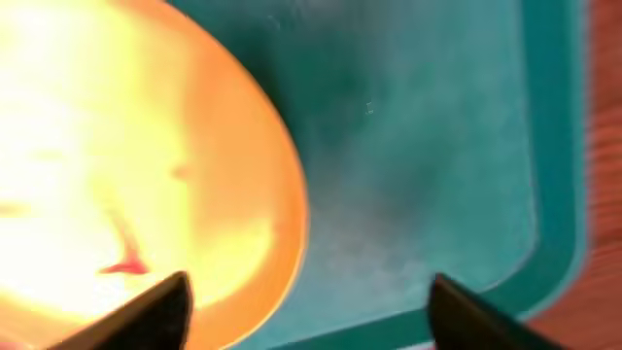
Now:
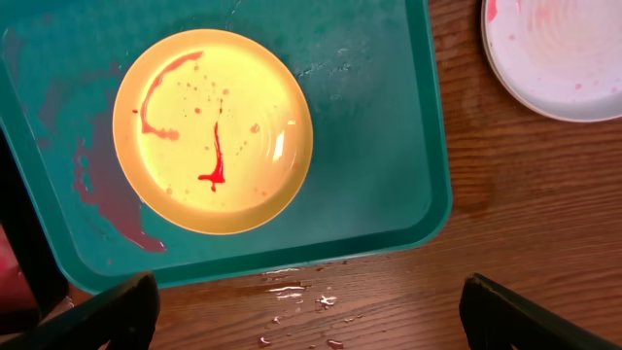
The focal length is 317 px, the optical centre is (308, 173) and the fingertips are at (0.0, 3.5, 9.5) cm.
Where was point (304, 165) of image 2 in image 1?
[296, 225]
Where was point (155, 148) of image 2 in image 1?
out of view
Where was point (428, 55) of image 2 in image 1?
out of view
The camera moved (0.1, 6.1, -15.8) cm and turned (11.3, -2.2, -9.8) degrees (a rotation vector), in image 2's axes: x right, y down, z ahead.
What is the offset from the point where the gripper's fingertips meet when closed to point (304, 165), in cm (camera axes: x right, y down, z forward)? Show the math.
Same point in image 1: (296, 225)
Lens distortion: small
Without the rotation = (296, 225) rotated by (-11.3, 2.2, 9.8) degrees = (293, 290)
Parallax in y = 290 - 165 = 125 px
Pixels from centre = 290 - 173 = 117 px
Depth = (focal length · move down - pixels from centre · move ahead) / parallax = (317 · 6.1 - 117 · (-15.8)) / 125 = (1933.7 - (-1848.6)) / 125 = 3782.3 / 125 = 30.3 cm
Right of the camera = (x - centre x) · depth / focal length = (304 - 308) · 30.3 / 317 = -0.4 cm
Down from the camera = (y - centre y) · depth / focal length = (165 - 173) · 30.3 / 317 = -0.8 cm
Offset = (right, down, depth) - fingertips = (-0.4, -0.8, 30.3) - (0.0, 3.5, 9.5) = (-0.4, -4.3, 20.8) cm
If I closed now, would that point be between the fingertips? no
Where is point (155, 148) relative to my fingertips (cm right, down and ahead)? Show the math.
Same point in image 1: out of view, so can't triangulate
Depth ≈ 30.9 cm
Right of the camera = (x - centre x) · depth / focal length = (155 - 308) · 30.9 / 317 = -14.9 cm
Down from the camera = (y - centre y) · depth / focal length = (148 - 173) · 30.9 / 317 = -2.4 cm
Offset = (right, down, depth) - fingertips = (-14.9, -2.4, 30.9) - (0.0, 3.5, 9.5) = (-14.9, -5.9, 21.4) cm
If I closed now, would that point be between the fingertips? no
